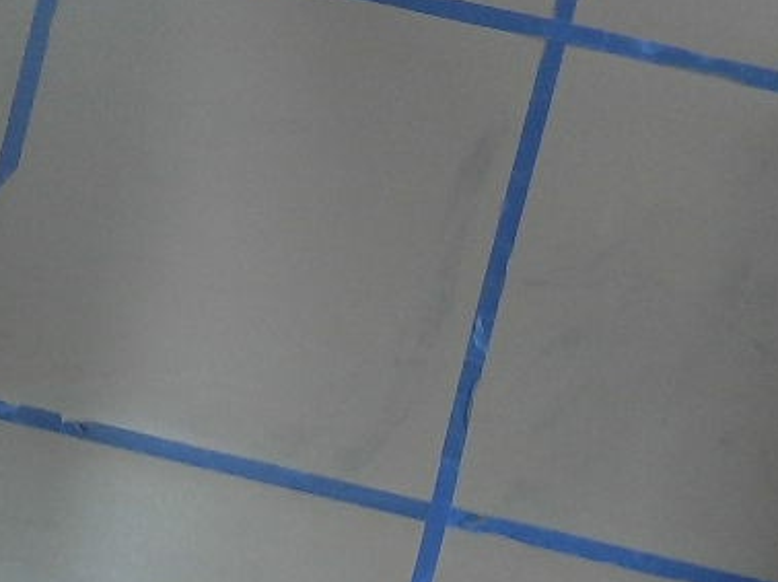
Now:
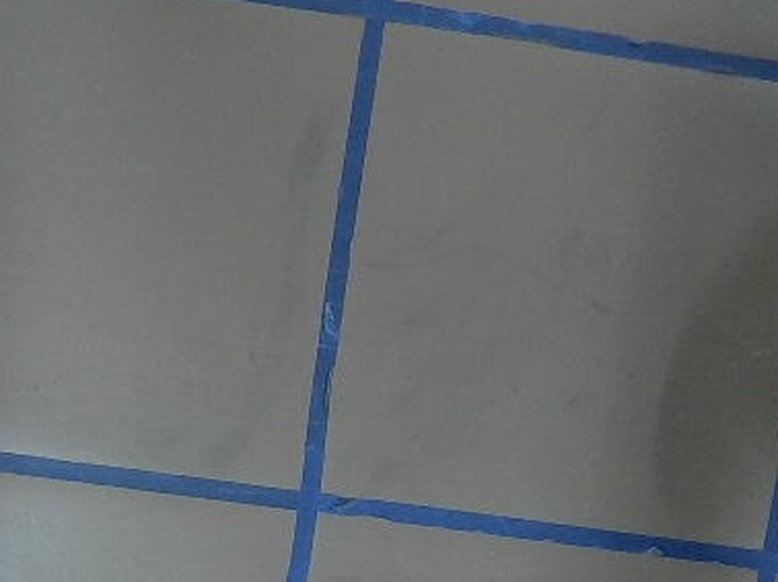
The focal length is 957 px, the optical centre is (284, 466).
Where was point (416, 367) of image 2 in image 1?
[563, 388]
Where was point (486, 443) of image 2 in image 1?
[628, 473]
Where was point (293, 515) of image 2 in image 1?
[421, 526]
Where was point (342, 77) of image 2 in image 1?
[517, 93]
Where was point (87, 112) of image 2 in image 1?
[260, 106]
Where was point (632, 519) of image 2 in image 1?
[775, 569]
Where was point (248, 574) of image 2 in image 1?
out of view
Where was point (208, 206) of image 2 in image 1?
[369, 208]
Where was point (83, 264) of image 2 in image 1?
[239, 254]
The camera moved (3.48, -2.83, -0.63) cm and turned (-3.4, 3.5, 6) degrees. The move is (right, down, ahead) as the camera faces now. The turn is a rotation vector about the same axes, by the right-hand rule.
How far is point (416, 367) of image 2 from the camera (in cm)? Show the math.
In image 1: (563, 388)
Lens distortion: small
Without the rotation = (563, 388) rotated by (3.4, -3.5, -6) degrees = (490, 307)
Disparity in x = 490 - 416 = 74 px
Pixels from centre = 490 - 284 = 206 px
Depth = (focal length * move right - pixels from centre * move ahead) / disparity = (957 * 3.48 - 206 * (-0.63)) / 74 = (3330.36 - (-129.78)) / 74 = 3460.14 / 74 = 46.8 cm
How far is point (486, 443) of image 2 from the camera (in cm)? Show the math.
In image 1: (628, 473)
Lens distortion: small
Without the rotation = (628, 473) rotated by (3.4, -3.5, -6) degrees = (560, 384)
Disparity in x = 560 - 486 = 74 px
Pixels from centre = 560 - 284 = 276 px
Depth = (focal length * move right - pixels from centre * move ahead) / disparity = (957 * 3.48 - 276 * (-0.63)) / 74 = (3330.36 - (-173.88)) / 74 = 3504.24 / 74 = 47.4 cm
